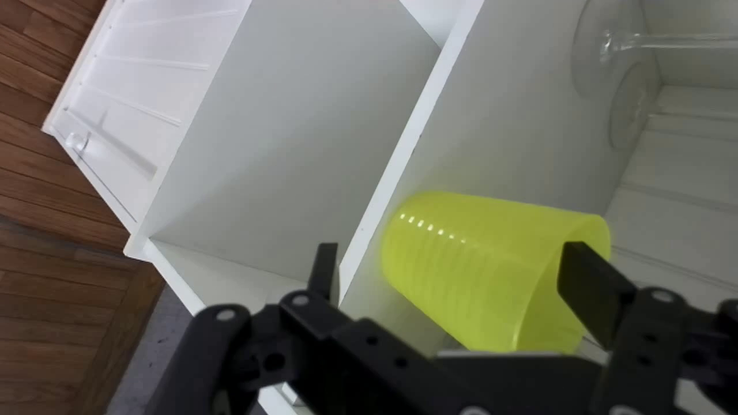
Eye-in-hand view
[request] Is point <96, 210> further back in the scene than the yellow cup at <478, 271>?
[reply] yes
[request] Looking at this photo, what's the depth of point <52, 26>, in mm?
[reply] 956
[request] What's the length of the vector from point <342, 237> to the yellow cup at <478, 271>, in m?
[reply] 0.376
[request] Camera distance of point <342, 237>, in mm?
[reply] 543
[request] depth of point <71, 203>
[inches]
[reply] 42.5
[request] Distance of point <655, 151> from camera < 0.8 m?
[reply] yes
